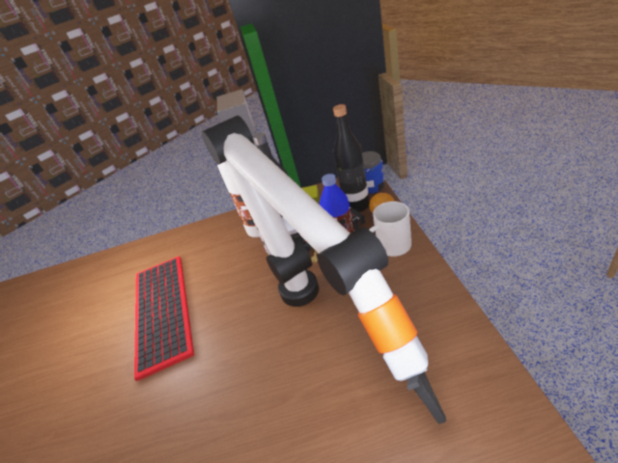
Can you tell me which is farther away, the keyboard at column 161, row 319 or the jar at column 374, row 172?
the jar
Can you tell me which is farther away, the surface at column 187, row 374 or the bottle at column 350, row 163?
the bottle at column 350, row 163
Can you tell me which is farther away, the mug at column 393, row 232 or the surface at column 353, row 213?
the surface at column 353, row 213
Can you tell me which is farther away, the surface at column 291, row 246 or the surface at column 519, row 448?
the surface at column 291, row 246
Can you tell me which is farther away, the surface at column 165, row 355 or the surface at column 82, row 271?
the surface at column 82, row 271
Camera distance of the surface at column 156, row 267?
about 105.8 centimeters
Not the pixel distance, the real one: how far is the keyboard at column 161, row 319 from the bottle at column 350, row 163?
about 60.8 centimeters
